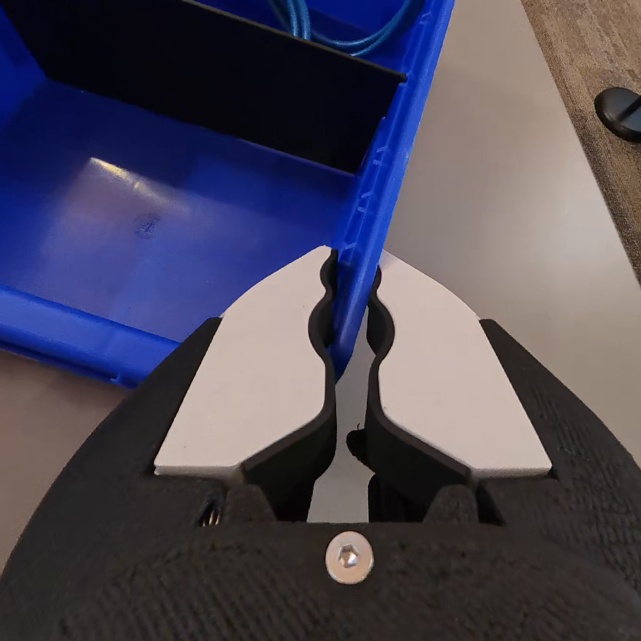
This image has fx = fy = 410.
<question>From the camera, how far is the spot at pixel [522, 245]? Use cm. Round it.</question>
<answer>24 cm or so.</answer>
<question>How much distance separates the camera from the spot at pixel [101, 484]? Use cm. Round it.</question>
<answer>It's about 7 cm away.</answer>
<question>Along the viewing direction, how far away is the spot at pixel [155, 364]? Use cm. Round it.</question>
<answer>Maybe 14 cm.</answer>
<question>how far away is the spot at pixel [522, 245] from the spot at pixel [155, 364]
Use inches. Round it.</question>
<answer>It's about 9 in.</answer>
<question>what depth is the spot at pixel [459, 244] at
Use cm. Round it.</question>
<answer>I'd estimate 24 cm.</answer>
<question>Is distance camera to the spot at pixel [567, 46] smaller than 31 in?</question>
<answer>No</answer>
